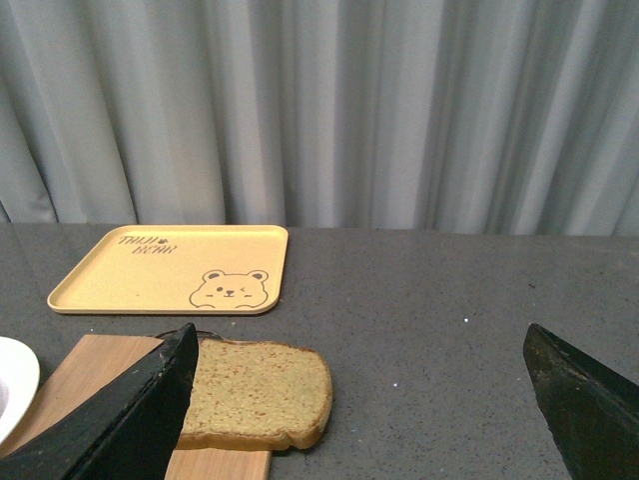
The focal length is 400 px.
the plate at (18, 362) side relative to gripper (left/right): Left.
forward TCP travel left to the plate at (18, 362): 0.21 m.
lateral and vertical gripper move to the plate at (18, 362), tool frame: Left 0.32 m and down 0.24 m.
